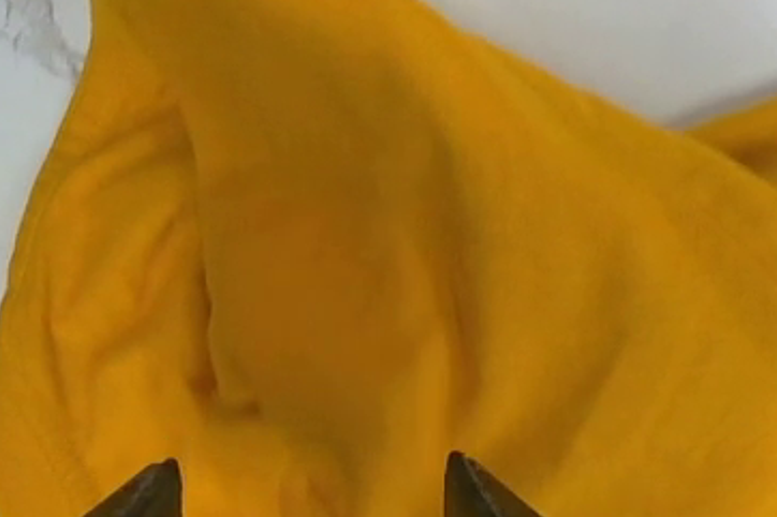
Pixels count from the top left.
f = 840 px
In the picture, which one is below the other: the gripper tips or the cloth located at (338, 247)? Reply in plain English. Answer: In the picture, the gripper tips are below the cloth located at (338, 247).
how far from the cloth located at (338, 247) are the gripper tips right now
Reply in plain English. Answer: The cloth located at (338, 247) lies roughly 5 centimetres from the fingertips.
